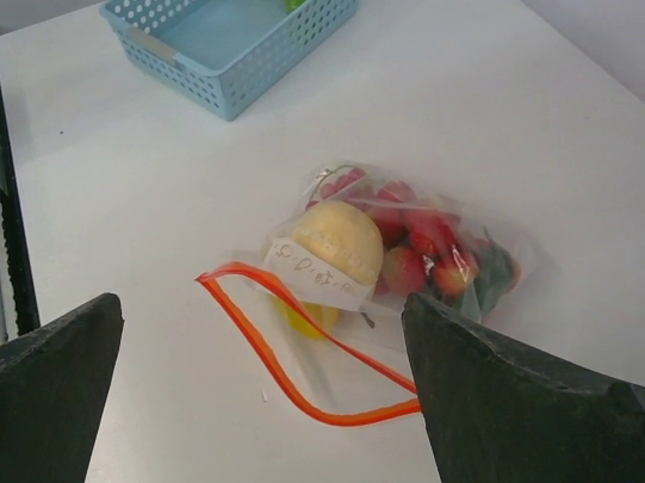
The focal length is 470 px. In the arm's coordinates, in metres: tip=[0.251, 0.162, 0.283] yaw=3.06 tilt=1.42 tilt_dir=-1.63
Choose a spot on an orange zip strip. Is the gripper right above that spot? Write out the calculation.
Orange zip strip: pixel (261, 277)
Where the gripper would land: (301, 435)
Offset right in the picture ≈ -0.015 m
Offset up in the picture ≈ 0.072 m
Picture right, in the arm's axes = (cos(yaw), sin(yaw)) = (cos(3.06), sin(3.06)) = (-0.997, 0.082)
Picture up, in the arm's axes = (-sin(yaw), cos(yaw)) = (-0.082, -0.997)
Move = offset right · picture right + offset up · picture up = -0.015 · (-0.997, 0.082) + 0.072 · (-0.082, -0.997) = (0.009, -0.073) m
New position = tip + move = (0.251, 0.162) + (0.009, -0.073) = (0.260, 0.089) m
Distance to move = √(0.009² + (-0.073)²) = 0.074 m
Lined up (within 0.02 m)? 0.074 ≥ 0.02, so no
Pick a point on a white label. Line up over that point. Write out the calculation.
White label: pixel (317, 283)
Where the gripper would land: (301, 435)
Offset right in the picture ≈ 0.020 m
Offset up in the picture ≈ 0.087 m
Picture right, in the arm's axes = (cos(yaw), sin(yaw)) = (cos(3.06), sin(3.06)) = (-0.997, 0.082)
Picture up, in the arm's axes = (-sin(yaw), cos(yaw)) = (-0.082, -0.997)
Move = offset right · picture right + offset up · picture up = 0.020 · (-0.997, 0.082) + 0.087 · (-0.082, -0.997) = (-0.027, -0.085) m
New position = tip + move = (0.251, 0.162) + (-0.027, -0.085) = (0.224, 0.077) m
Distance to move = √((-0.027)² + (-0.085)²) = 0.089 m
Lined up before the move (within 0.02 m)? 0.089 ≥ 0.02, so no
